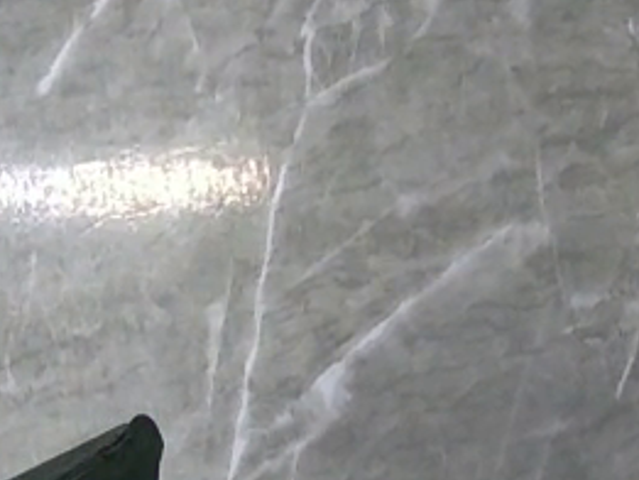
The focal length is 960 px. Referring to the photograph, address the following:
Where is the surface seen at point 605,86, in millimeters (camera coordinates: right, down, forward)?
(98, -52, 323)

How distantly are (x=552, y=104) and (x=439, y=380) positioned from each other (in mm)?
101

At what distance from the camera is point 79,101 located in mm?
322

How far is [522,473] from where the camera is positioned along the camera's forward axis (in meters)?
0.320

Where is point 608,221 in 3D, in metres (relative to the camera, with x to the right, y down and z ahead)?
(0.099, -0.007, 0.322)

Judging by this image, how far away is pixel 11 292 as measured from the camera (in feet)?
1.054

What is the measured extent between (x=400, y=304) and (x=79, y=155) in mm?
112

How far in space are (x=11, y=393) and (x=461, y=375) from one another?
14.6 centimetres

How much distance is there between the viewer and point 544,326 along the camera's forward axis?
321 millimetres

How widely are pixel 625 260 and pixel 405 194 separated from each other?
80 mm

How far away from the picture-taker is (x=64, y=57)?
32.3 centimetres

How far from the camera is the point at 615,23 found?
323 mm

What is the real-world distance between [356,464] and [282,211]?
3.45 inches

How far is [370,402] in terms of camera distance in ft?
1.052

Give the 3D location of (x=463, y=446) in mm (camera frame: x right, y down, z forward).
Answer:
(49, 71, 321)

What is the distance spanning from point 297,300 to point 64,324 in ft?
0.243

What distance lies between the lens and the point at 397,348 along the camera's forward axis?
1.054 ft

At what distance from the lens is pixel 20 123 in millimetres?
322
